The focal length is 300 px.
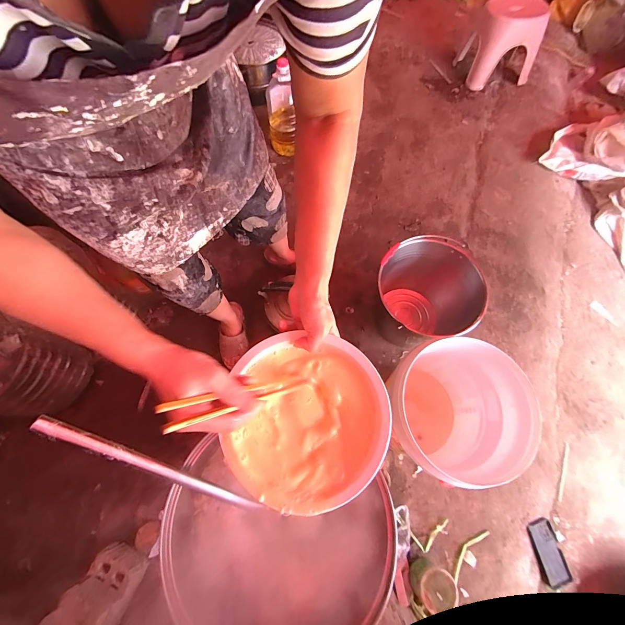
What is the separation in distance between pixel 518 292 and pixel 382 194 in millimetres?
680

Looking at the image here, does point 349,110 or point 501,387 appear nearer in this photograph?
point 349,110

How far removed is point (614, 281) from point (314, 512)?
1.539 m

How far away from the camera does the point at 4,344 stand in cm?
70.6

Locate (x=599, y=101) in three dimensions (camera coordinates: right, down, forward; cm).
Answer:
(153.8, -113.2, 159.2)

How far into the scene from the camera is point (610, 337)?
1.123m

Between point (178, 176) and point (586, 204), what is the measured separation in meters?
1.739

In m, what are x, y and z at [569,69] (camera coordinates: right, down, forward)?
(1.508, -1.425, 1.742)

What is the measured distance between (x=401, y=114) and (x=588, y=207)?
38.68 inches

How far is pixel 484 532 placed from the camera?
0.843 metres

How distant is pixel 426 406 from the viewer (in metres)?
0.992

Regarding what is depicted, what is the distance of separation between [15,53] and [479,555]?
124.0 cm

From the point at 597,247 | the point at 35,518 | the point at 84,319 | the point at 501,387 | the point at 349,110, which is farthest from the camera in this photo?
the point at 597,247

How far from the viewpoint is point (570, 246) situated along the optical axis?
128.2cm

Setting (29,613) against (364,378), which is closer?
(364,378)

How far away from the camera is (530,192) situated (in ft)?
4.354

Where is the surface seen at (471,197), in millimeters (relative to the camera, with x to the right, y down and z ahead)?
(688, -498, 1283)

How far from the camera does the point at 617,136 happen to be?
48.28 inches

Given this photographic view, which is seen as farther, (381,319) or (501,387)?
(381,319)

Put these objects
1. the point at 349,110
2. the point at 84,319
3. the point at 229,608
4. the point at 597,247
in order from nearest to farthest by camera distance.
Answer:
the point at 84,319
the point at 349,110
the point at 229,608
the point at 597,247

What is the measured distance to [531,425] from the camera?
62.9cm

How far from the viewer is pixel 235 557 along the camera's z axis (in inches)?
16.83

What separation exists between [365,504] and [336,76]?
0.515m
